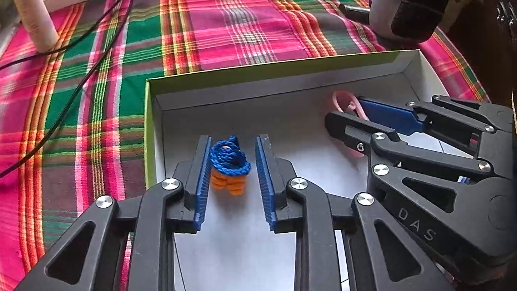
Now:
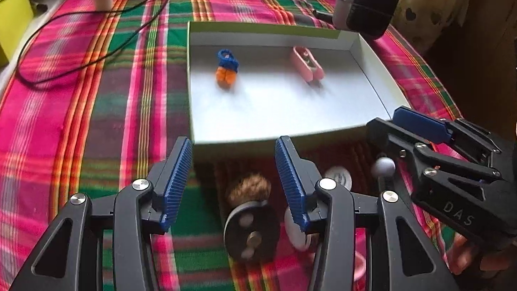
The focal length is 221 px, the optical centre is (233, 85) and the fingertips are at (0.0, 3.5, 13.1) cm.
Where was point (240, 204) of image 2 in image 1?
out of view
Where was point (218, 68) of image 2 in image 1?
[212, 172]
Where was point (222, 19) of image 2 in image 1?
[209, 42]
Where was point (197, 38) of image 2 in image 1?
[169, 101]
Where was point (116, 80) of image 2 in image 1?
[58, 188]
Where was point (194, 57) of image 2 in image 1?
[168, 131]
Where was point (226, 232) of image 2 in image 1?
out of view
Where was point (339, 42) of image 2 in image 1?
[393, 66]
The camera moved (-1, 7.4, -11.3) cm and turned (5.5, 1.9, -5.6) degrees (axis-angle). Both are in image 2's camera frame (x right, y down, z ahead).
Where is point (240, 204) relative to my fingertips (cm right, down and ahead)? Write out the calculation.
Same point in image 1: out of view, so can't triangulate
Depth: about 12.6 cm
Right of the camera: about 0.5 cm
Down from the camera: about 7.6 cm
From the fingertips = (right, down, depth) - fingertips = (0.5, 7.6, 12.6) - (0.0, 3.5, 13.1) = (0.5, 4.1, -0.5) cm
Is that point where the fingertips would close? no
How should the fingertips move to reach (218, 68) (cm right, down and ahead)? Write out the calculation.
Same point in image 1: (212, 172)
Lens distortion: small
Without the rotation = (212, 172) rotated by (-5.5, -1.9, 5.6) degrees = (194, 195)
Disparity in y = 195 - 68 = 127 px
Pixels from centre = 195 - 85 = 110 px
Depth = (focal length * move down - pixels from centre * move ahead) / disparity = (221 * 7.4 - 110 * (-11.3)) / 127 = (1635.4 - (-1243)) / 127 = 2878.4 / 127 = 22.7 cm
Right of the camera = (x - centre x) * depth / focal length = (218 - 233) * 22.7 / 221 = -1.5 cm
Down from the camera = (y - centre y) * depth / focal length = (68 - 85) * 22.7 / 221 = -1.7 cm
From the fingertips = (right, down, depth) - fingertips = (-1.5, -1.7, 22.7) - (0.0, 3.5, 13.1) = (-1.5, -5.2, 9.6) cm
Is that point where the fingertips would close? no
